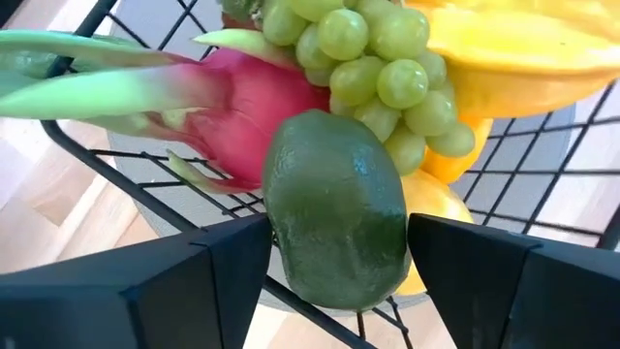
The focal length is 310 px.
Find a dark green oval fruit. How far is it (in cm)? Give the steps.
Location: (335, 218)
Edges: (308, 110), (367, 310)
Size in the image = sqrt((367 - 308)**2 + (310 - 110)**2) = 209 px
Actual size ~ 6.4 cm
Depth = focal length * actual size / size in the image = 310 * 6.4 / 209 = 9.5 cm
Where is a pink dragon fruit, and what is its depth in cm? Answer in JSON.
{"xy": [248, 102], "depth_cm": 13.5}
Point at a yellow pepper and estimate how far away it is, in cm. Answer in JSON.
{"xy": [513, 47], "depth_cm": 12.0}
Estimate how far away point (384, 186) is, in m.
0.09
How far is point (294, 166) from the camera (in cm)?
9.0
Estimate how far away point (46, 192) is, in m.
0.23
